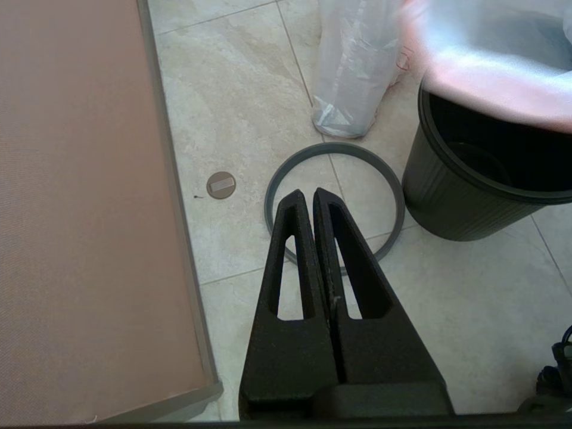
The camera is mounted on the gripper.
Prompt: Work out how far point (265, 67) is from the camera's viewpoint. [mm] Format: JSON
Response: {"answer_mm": 937}

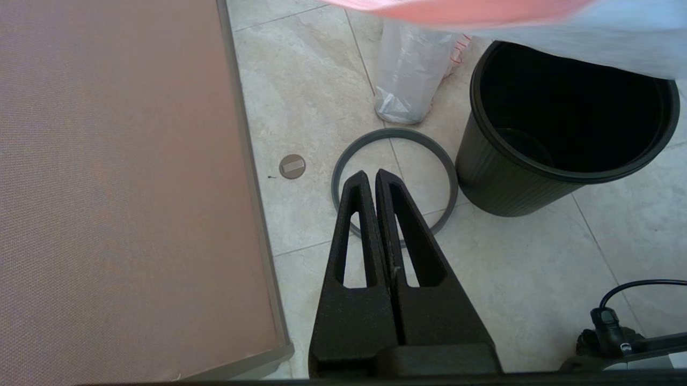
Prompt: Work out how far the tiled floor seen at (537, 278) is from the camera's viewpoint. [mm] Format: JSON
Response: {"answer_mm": 693}

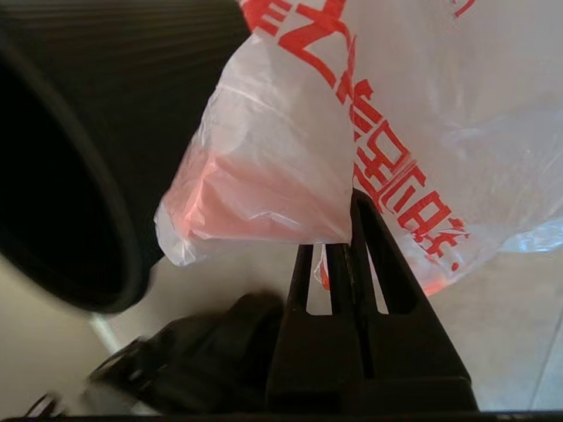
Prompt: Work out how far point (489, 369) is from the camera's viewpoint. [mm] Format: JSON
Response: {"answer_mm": 507}

